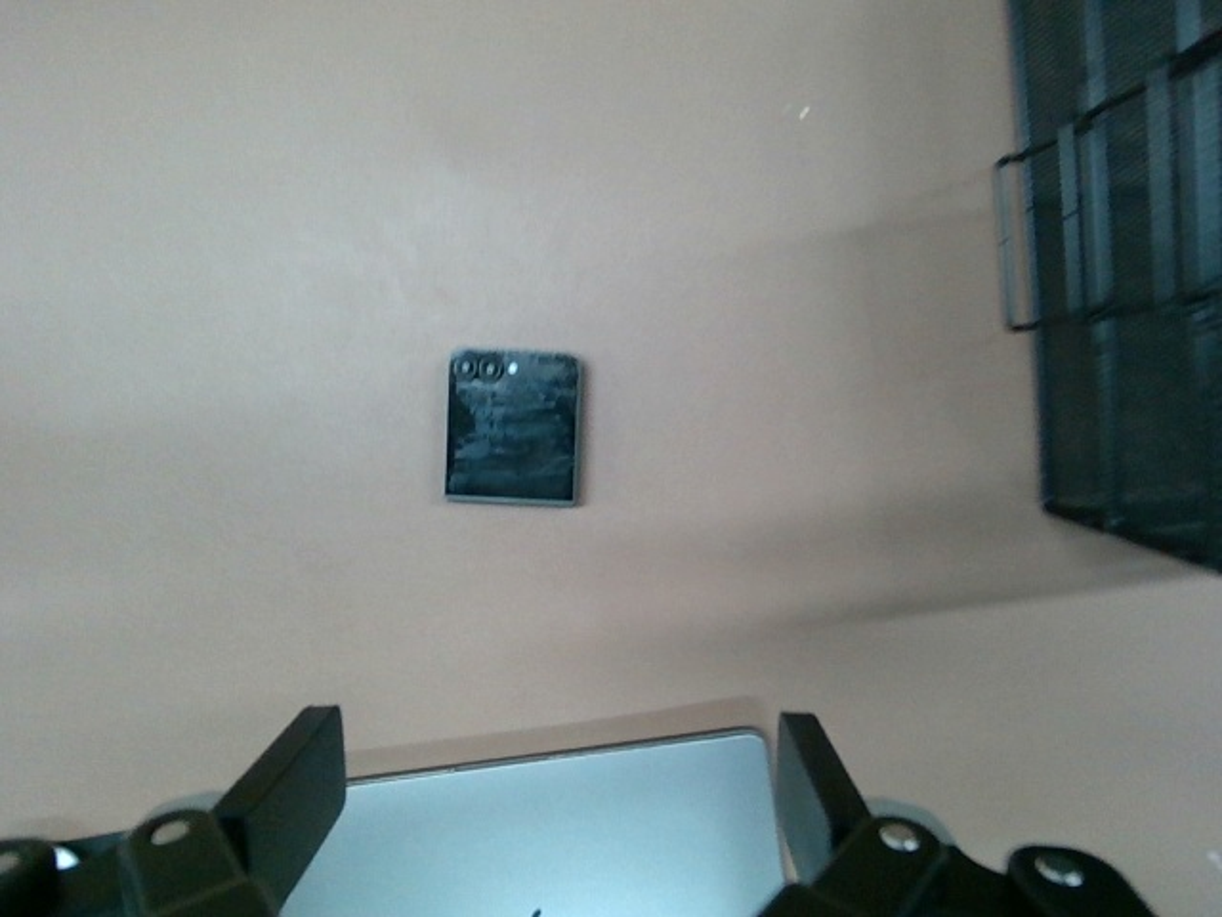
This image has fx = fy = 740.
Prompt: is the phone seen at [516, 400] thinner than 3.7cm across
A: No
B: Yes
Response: A

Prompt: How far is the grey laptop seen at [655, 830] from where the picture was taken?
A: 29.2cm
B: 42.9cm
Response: B

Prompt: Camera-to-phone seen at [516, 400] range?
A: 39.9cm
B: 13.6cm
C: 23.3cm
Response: A

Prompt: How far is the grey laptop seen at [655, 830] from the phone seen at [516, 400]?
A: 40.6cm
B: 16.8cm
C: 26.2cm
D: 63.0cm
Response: C

